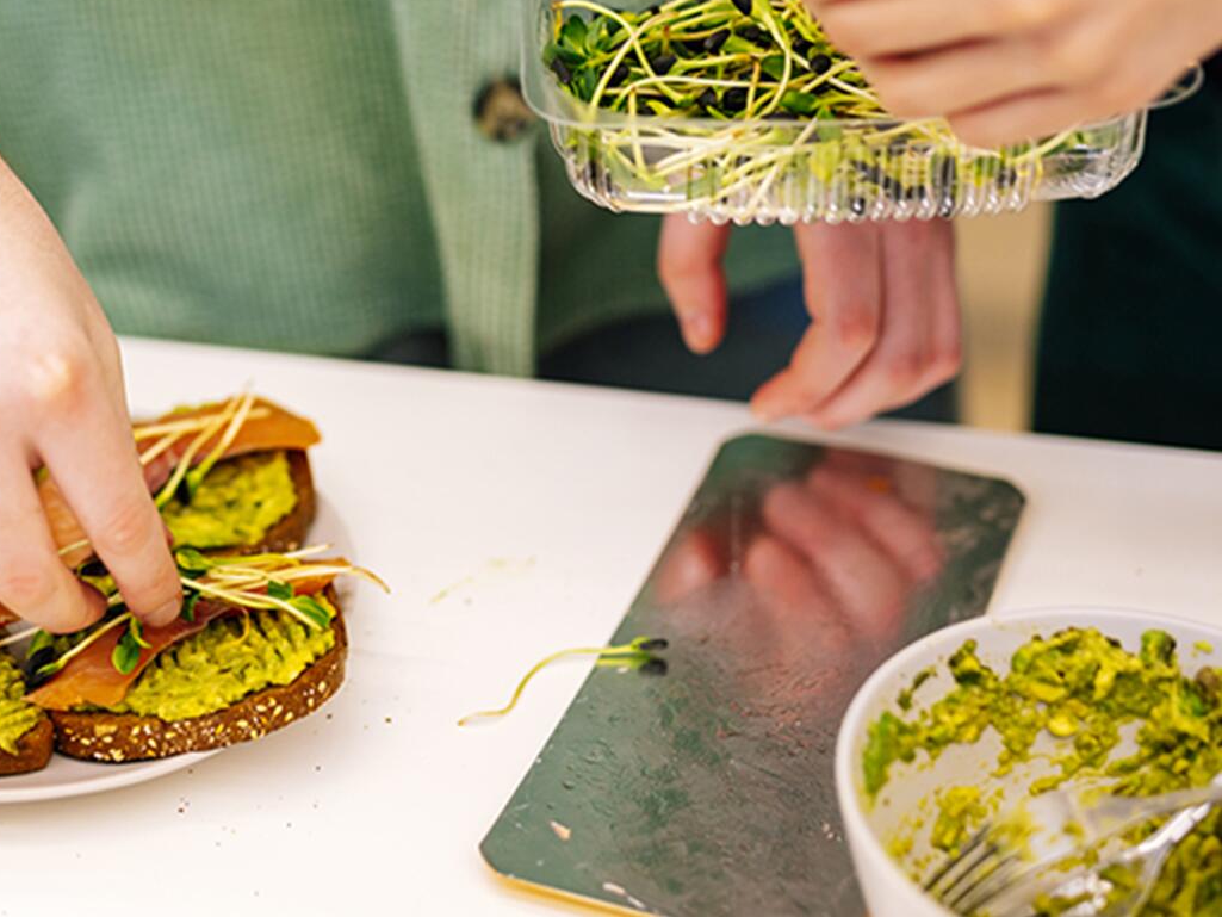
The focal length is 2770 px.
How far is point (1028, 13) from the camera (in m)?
0.734
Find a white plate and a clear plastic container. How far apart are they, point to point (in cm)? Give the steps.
White plate: at (59, 780), depth ≈ 86.1 cm
Clear plastic container: at (761, 150), depth ≈ 85.5 cm
Gap across the image ≈ 29.2 cm
Depth gap = 86.1 − 85.5 = 0.6 cm
Total distance = √(gap across the image² + depth gap²) = √(29.2² + 0.6²) = 29.2 cm
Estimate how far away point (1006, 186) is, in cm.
87.0
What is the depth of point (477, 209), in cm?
109.9
